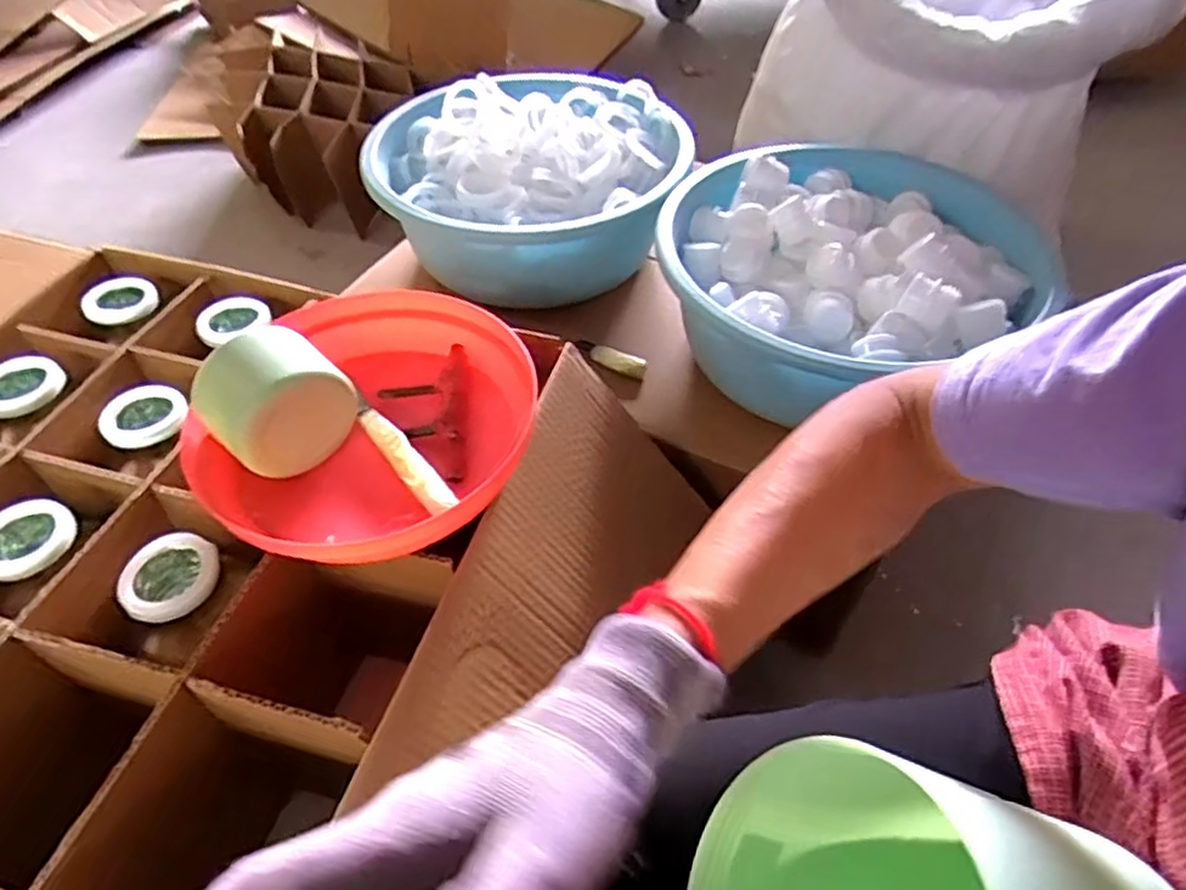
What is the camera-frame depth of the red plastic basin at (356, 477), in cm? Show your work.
Edge pixels: (181, 432), (532, 430)
Real size parallel to the image plane ≈ 25.2 cm
Size in the image = √((532 - 181)² + (432 - 430)²) = 351 px
Focal length ≈ 720 px
Depth = focal length × real size / size in the image = 720 × 25.2 / 351 = 51.7 cm
